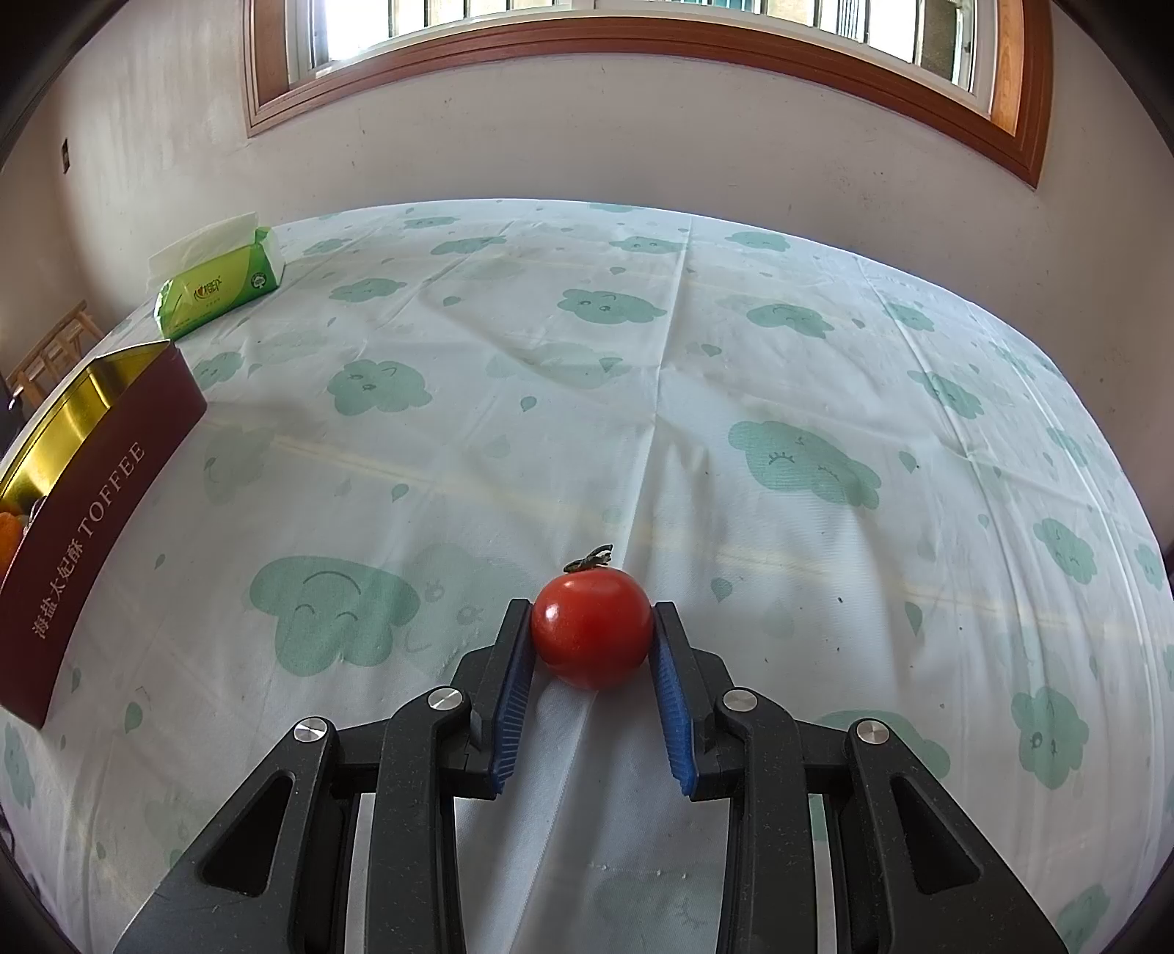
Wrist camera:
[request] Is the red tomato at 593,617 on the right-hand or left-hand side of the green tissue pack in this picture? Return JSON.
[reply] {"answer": "right"}
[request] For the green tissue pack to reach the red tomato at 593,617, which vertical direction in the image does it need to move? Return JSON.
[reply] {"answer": "down"}
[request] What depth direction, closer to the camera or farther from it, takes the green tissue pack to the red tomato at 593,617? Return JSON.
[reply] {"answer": "closer"}
